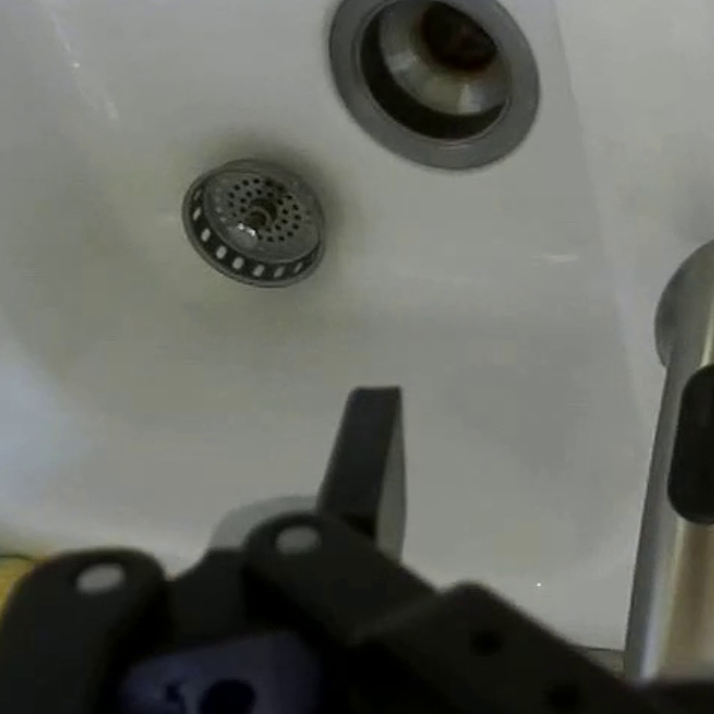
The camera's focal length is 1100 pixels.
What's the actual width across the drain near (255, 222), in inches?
3.3 inches
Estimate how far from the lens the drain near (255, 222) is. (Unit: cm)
63.9 centimetres
